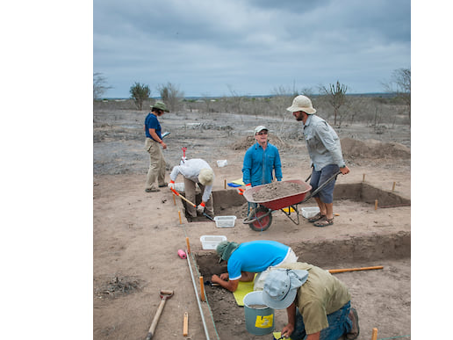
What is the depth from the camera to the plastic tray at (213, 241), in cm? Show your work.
Edge pixels: (199, 240), (227, 240)
True size parallel to the image plane ≈ 35.2 cm
Size in pixels = 227 − 199 = 28 px
Focal length ≈ 410 px
Depth = focal length × true size ÷ size in pixels = 410 × 35.2 ÷ 28 = 515.4 cm
